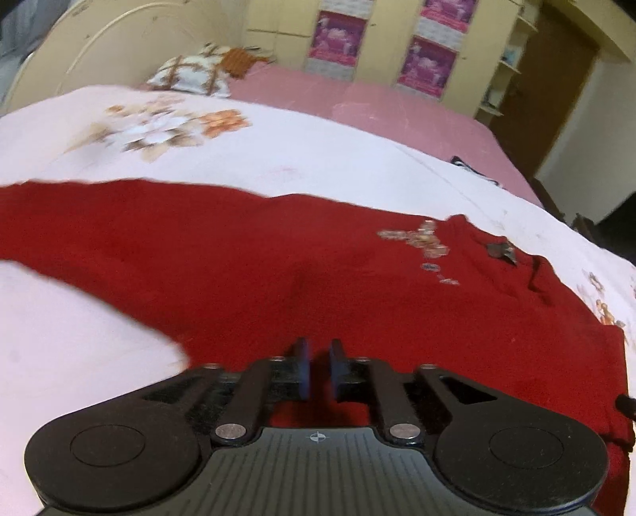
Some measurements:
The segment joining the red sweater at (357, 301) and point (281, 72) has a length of 190.7 cm.
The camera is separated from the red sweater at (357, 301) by 19.1 cm.
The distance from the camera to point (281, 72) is 155.9 cm.
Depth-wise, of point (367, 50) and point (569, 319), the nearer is point (569, 319).
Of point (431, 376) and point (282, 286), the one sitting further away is point (282, 286).
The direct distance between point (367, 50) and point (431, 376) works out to 253.5 cm.
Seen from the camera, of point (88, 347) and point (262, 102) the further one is point (262, 102).
